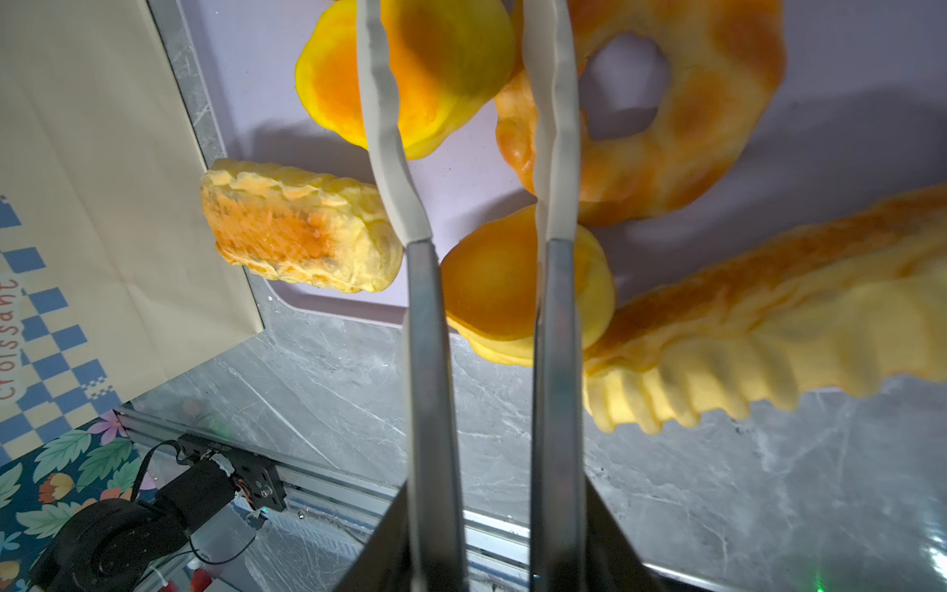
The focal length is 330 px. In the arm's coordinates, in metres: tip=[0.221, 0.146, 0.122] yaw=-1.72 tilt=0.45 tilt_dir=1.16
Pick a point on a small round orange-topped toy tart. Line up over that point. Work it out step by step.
Small round orange-topped toy tart: at (487, 286)
Spot straight below the gripper: (573, 316)
Offset right in the picture: about -0.027 m
Offset up in the picture: about 0.031 m
Picture right, in the arm's axes = (cos(yaw), sin(yaw)) = (cos(-1.72), sin(-1.72)) = (-0.149, -0.989)
Picture up, in the arm's axes = (-sin(yaw), cos(yaw)) = (0.989, -0.149)
Move = offset right * picture right + offset up * picture up = -0.027 * (-0.149, -0.989) + 0.031 * (0.989, -0.149) = (0.035, 0.022) m
Goal = tip + move = (0.221, 0.146) + (0.035, 0.022) = (0.256, 0.168) m
Length of the move = sqrt(0.035^2 + 0.022^2) = 0.041 m
Already lined up (within 0.02 m)? 0.041 >= 0.02, so no
